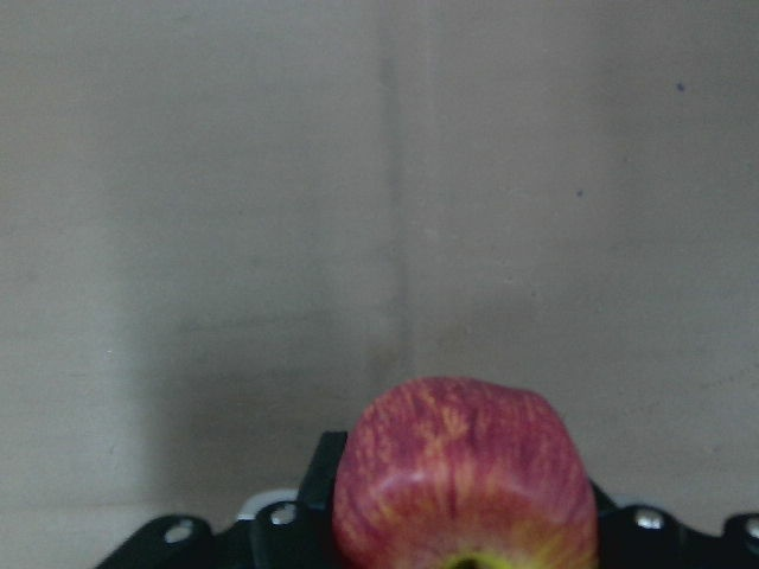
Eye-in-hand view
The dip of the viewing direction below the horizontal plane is 82 degrees.
